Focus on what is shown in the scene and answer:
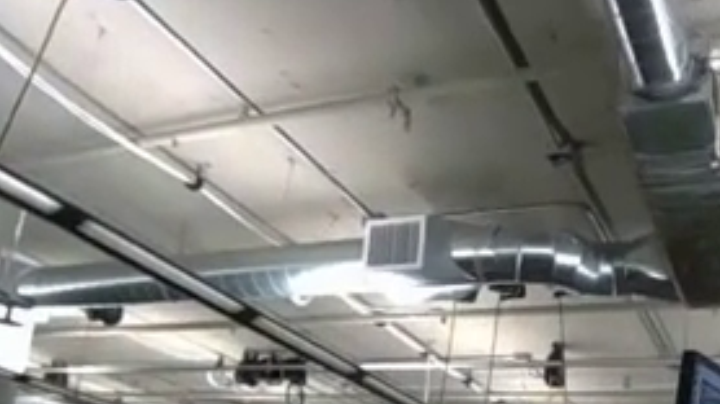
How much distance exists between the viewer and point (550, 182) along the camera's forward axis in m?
3.513

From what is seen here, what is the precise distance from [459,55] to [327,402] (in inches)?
116.03

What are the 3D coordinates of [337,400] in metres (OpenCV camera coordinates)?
(-0.139, 1.259, 5.220)

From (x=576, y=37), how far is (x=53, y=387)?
12.884ft

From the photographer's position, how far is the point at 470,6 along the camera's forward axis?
8.986 feet

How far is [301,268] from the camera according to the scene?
12.768ft

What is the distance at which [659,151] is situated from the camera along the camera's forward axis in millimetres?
2718

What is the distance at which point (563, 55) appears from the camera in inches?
112.96

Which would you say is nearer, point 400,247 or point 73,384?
point 400,247

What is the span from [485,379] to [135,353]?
2.179m

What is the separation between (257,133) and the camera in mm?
3471

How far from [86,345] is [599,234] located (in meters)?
3.197

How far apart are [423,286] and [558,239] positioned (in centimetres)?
61.0

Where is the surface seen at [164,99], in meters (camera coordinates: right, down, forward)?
(-0.763, -0.390, 3.361)

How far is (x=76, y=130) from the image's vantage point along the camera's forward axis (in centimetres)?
359.6

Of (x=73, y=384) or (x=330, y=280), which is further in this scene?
(x=73, y=384)

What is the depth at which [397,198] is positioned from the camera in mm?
3776

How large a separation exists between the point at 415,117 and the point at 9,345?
3.084 metres

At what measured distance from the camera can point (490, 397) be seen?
16.786 ft

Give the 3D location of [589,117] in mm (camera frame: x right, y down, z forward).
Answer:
(843, -301, 3133)
